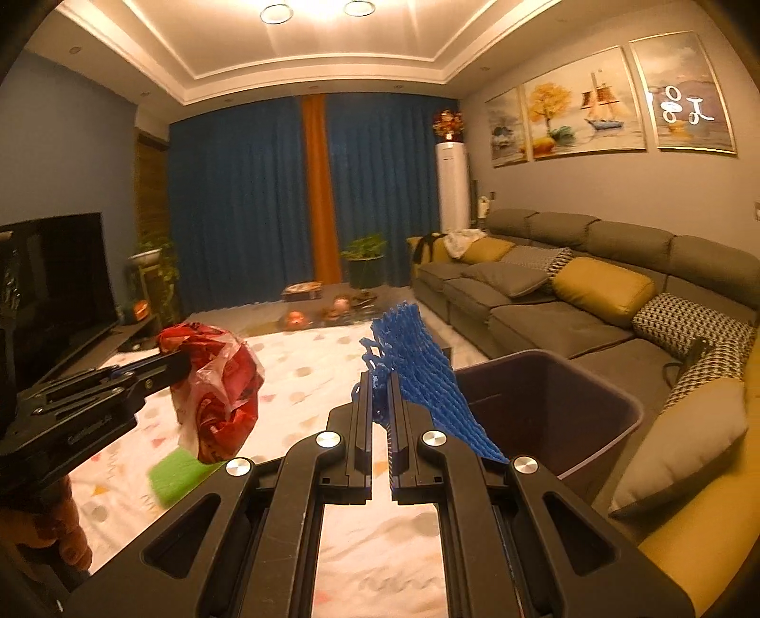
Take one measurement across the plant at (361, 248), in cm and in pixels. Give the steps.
Actual size: about 24.9 cm
Opposite edges: (340, 253), (386, 243)
Size in pixels = sqrt((386 - 340)^2 + (253 - 243)^2) = 47 px
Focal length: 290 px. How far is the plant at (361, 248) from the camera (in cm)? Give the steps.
Distance from the camera = focal length * actual size / size in pixels = 290 * 24.9 / 47 = 153.6 cm
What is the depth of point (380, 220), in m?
3.232
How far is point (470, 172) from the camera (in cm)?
318.0
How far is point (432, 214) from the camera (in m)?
3.322
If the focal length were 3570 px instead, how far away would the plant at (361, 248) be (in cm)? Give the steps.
Distance from the camera = focal length * actual size / size in pixels = 3570 * 24.9 / 47 = 1891.3 cm
